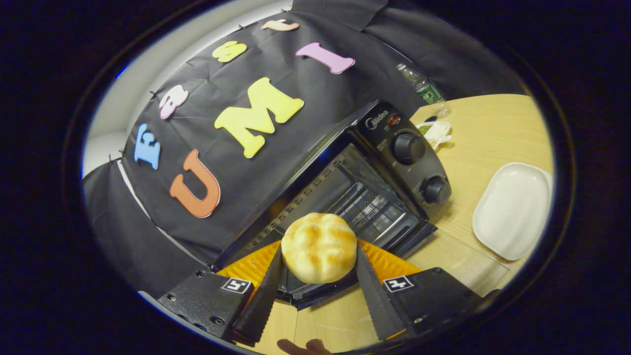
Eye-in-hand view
How far is the seasoning tray at column 435, row 131 from where the picture was taken?
It's 315mm away.
In this picture, how far from the camera is the round golden bun at column 319, row 241?
It's 118mm away.
the depth at pixel column 287, row 152?
621mm.
